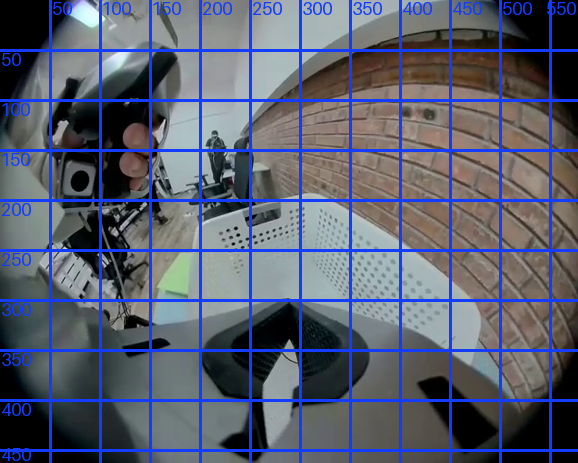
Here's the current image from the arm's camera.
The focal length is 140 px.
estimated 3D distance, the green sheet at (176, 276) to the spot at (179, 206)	3508 mm.
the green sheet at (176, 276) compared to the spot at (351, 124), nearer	The green sheet at (176, 276).
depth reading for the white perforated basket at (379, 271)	184 mm.
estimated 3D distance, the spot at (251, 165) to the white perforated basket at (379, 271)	1236 mm.
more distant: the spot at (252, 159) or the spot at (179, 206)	The spot at (179, 206).
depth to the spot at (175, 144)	2795 mm.
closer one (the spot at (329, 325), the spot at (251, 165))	The spot at (329, 325).
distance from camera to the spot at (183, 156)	3081 mm.
